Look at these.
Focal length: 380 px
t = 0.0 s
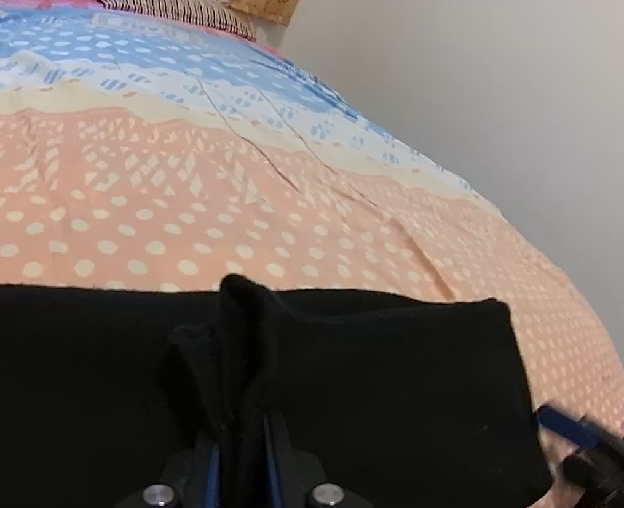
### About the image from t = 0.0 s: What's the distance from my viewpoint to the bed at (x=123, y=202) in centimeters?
20.0 cm.

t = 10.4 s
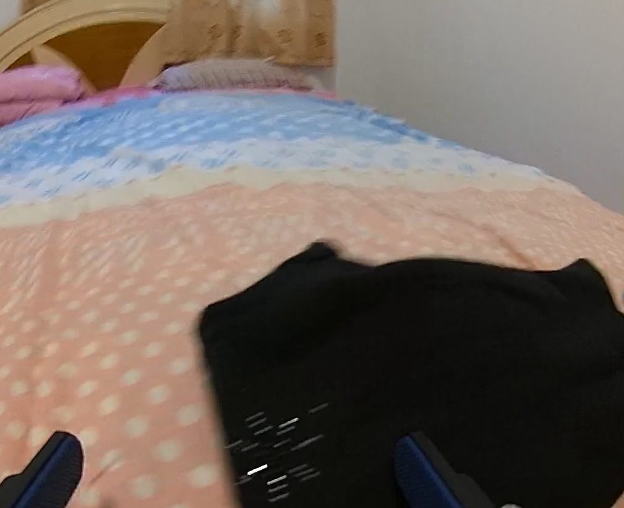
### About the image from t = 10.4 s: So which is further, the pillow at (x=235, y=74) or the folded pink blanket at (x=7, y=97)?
The pillow.

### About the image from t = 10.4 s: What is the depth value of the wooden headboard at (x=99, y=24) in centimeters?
125.5 cm.

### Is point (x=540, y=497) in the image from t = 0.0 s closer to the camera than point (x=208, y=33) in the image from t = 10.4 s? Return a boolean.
True

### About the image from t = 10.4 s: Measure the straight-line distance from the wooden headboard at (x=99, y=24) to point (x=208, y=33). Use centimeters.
49.1 cm.

